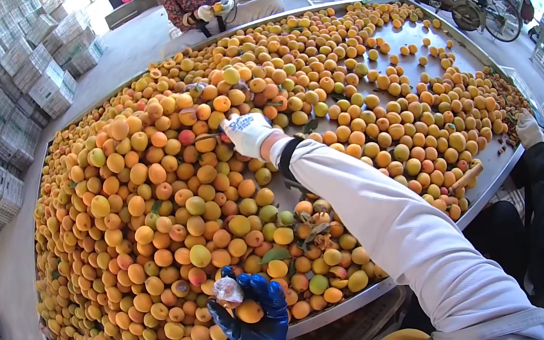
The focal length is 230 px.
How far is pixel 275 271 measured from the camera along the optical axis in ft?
1.355

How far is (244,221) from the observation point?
1.514 ft

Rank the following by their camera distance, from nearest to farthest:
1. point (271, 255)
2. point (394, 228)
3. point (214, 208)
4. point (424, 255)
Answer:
point (424, 255), point (394, 228), point (271, 255), point (214, 208)

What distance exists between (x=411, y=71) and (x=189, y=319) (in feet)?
3.420

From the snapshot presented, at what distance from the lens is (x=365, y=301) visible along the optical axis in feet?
1.160

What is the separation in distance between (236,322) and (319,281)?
7.57 inches

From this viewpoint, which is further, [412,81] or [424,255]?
[412,81]

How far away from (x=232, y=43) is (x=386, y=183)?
745mm

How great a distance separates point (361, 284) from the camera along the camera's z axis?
1.258ft

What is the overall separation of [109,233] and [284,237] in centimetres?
38.5

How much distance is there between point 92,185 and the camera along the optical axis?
41.5cm

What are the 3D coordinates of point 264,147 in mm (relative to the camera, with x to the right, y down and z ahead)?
(-15, -42, 423)

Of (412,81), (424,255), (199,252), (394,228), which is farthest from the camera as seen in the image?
(412,81)

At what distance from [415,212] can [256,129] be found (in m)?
0.320

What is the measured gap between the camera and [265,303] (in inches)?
11.64

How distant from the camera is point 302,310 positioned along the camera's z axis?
1.266ft

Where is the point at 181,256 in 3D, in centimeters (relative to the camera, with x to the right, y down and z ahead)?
(-18.2, 17.8, 41.7)

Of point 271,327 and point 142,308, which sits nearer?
point 271,327

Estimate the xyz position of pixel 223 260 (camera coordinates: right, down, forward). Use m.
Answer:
(-0.094, 0.178, 0.417)

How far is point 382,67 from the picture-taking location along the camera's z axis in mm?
722

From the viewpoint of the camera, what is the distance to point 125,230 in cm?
45.3

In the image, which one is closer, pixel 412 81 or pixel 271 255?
pixel 271 255

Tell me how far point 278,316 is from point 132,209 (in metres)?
0.353
